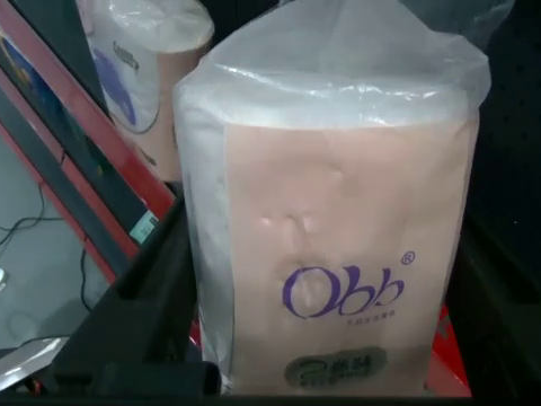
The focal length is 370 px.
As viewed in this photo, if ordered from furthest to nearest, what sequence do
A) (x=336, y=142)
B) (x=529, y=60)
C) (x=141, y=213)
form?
(x=141, y=213)
(x=529, y=60)
(x=336, y=142)

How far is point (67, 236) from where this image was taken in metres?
1.36

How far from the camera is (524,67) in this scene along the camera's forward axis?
0.26 m

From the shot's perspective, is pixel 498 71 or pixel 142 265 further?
pixel 498 71

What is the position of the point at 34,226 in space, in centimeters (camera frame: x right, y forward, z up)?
(-85.4, 135.5, -8.4)

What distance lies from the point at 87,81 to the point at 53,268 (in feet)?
3.40

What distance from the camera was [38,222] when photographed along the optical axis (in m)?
1.36

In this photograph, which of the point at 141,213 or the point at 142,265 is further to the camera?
the point at 141,213

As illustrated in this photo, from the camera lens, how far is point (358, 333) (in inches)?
3.43

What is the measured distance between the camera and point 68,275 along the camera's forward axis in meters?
1.30

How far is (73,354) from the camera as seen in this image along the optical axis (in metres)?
0.07

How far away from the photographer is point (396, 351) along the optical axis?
0.09m

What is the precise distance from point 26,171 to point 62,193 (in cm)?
33.4

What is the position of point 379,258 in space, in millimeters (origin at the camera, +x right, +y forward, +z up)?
(24, 79, -12)

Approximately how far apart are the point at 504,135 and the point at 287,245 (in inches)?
11.32

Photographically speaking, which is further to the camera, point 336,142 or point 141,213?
point 141,213

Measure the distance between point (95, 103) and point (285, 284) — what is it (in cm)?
48.3

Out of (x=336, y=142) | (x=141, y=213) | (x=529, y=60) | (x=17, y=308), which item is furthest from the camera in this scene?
(x=17, y=308)

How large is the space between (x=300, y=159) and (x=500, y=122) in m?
0.28

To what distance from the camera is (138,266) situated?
0.09 meters

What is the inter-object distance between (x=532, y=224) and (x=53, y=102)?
1.00 m

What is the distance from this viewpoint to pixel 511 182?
29.7cm

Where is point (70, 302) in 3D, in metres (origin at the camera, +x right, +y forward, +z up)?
(-0.679, 1.268, -0.341)
